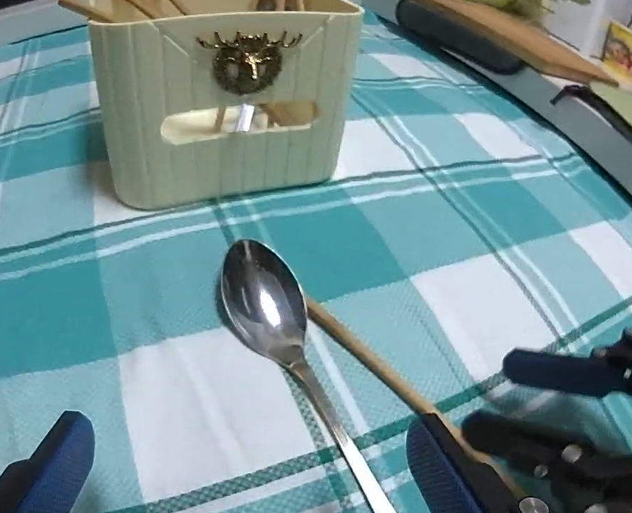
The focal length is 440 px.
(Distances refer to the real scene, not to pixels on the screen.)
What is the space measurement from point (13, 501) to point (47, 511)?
11 mm

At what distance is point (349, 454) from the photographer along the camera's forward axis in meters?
0.17

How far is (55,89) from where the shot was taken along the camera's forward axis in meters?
0.38

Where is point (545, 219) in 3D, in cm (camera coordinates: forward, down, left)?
(32.8, -3.4, -19.3)

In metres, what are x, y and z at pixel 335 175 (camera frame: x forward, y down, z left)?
(0.316, -0.060, -0.015)

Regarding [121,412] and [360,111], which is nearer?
[121,412]

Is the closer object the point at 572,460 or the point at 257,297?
the point at 572,460

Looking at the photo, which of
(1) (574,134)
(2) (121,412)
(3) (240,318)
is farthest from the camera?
(1) (574,134)

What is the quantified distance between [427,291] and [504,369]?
68 millimetres

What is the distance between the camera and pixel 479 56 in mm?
521

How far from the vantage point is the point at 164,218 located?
258 millimetres

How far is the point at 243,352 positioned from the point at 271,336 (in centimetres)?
1.6

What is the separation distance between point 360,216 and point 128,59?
171 mm

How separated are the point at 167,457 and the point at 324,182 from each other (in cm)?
21.3

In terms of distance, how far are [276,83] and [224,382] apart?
0.16 m

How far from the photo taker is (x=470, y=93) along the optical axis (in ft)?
1.67

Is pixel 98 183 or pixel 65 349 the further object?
pixel 98 183

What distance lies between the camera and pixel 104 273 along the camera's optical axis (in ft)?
0.73

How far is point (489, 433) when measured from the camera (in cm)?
15.3

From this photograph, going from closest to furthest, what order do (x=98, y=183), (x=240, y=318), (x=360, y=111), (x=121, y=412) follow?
(x=121, y=412) → (x=240, y=318) → (x=98, y=183) → (x=360, y=111)

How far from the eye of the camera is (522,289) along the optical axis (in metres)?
0.26

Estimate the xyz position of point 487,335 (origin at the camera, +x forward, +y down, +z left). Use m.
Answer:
(0.233, 0.043, -0.099)

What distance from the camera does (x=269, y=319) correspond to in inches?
7.87
